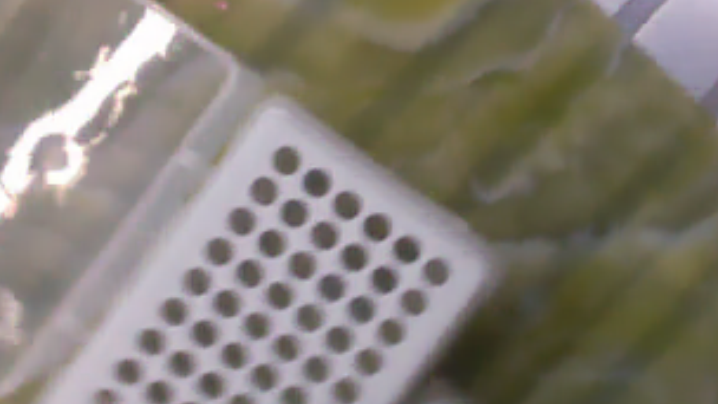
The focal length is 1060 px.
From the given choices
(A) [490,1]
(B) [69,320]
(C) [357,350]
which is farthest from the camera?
(A) [490,1]

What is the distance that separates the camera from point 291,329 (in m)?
0.297

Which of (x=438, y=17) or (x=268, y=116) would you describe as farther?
(x=438, y=17)

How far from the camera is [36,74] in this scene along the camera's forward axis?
35.5 cm

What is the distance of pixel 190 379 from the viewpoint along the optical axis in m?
0.299

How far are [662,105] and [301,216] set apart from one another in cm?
12.8

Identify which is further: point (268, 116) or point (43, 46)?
point (43, 46)

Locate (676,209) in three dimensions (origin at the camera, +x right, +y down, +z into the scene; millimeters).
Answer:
(104, 2, 343)

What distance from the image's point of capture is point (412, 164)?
1.143ft

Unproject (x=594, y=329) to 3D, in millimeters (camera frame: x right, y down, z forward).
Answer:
(77, 42, 347)

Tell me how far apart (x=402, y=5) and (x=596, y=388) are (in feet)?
0.462

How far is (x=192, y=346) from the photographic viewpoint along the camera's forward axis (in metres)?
0.299

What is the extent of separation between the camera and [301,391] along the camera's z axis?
0.299 meters

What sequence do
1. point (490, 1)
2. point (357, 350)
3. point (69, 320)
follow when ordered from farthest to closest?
point (490, 1) → point (69, 320) → point (357, 350)

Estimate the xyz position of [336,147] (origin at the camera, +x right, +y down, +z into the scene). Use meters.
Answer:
(-0.006, -0.015, 0.298)

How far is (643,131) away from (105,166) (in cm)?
17.6

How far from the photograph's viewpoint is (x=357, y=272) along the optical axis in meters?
0.295

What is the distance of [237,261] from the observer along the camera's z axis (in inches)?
11.71

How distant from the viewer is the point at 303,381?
0.297 m

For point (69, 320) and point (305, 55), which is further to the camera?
point (305, 55)

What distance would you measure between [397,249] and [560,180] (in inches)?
3.01

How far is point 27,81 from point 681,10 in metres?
0.213

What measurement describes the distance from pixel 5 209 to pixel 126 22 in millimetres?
72
